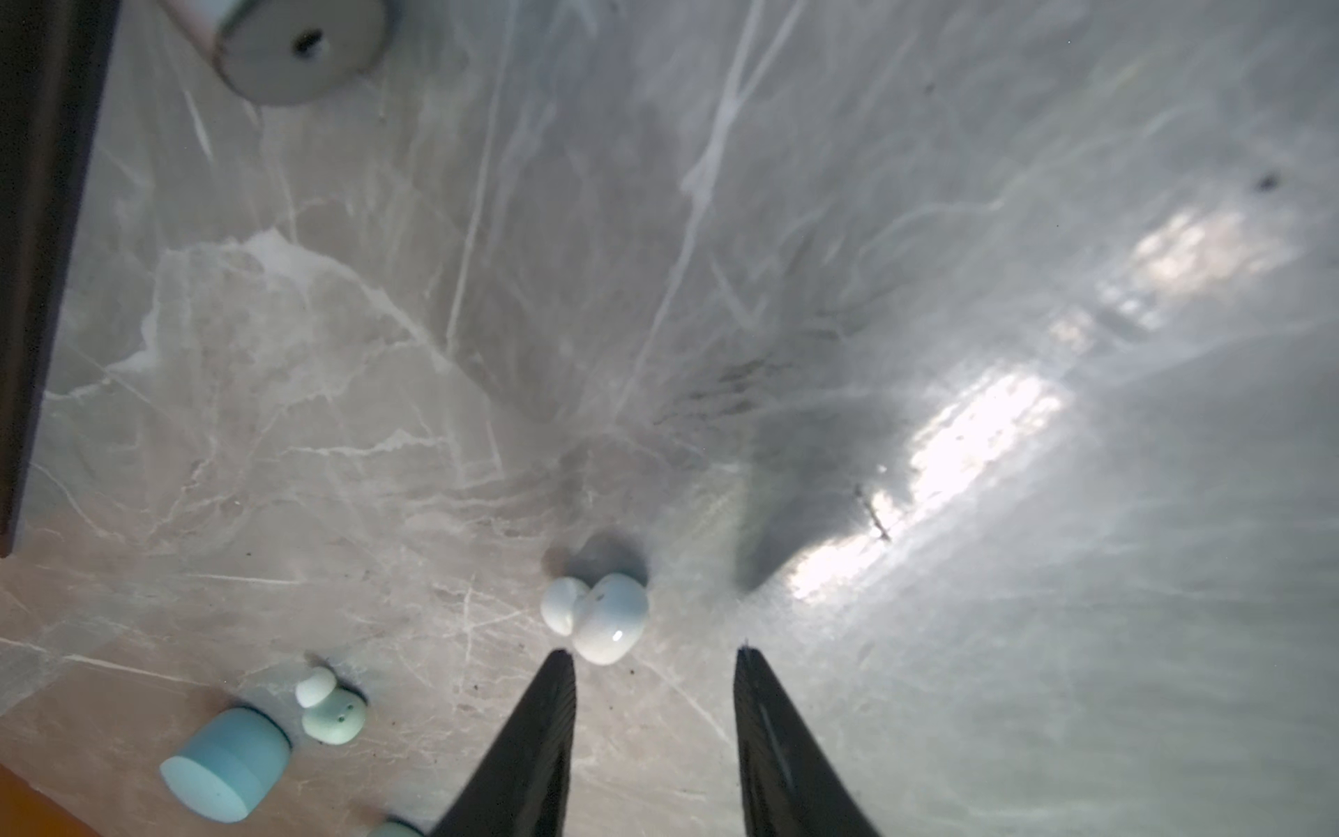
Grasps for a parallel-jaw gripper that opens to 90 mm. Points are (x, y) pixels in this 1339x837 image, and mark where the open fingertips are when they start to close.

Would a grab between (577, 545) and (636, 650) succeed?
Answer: Yes

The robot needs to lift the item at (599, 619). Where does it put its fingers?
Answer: [[570, 550], [626, 649]]

